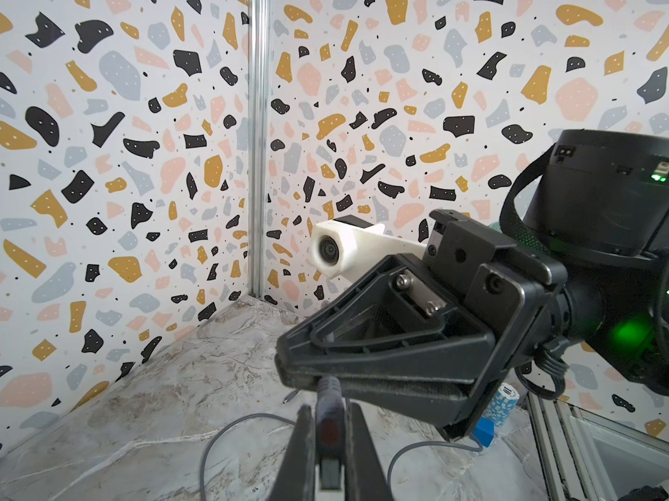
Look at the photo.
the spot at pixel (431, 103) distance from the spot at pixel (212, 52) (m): 0.44
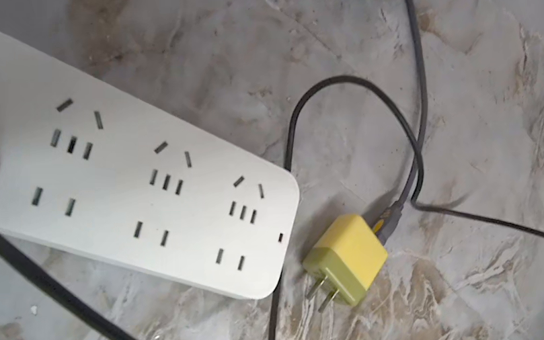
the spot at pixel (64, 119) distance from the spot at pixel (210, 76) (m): 0.09
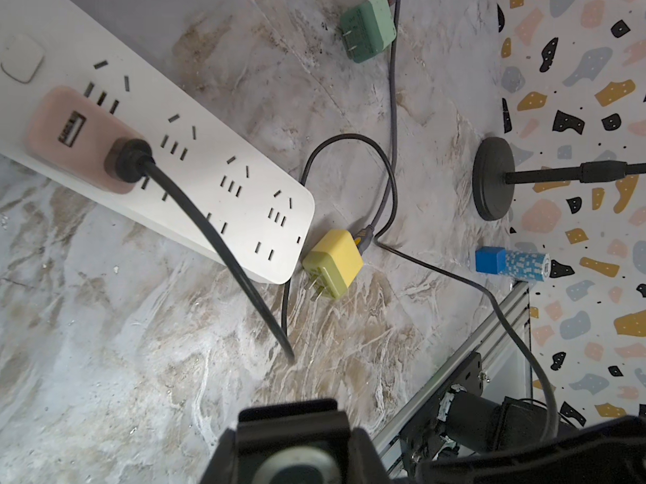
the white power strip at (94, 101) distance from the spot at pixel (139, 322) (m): 0.13
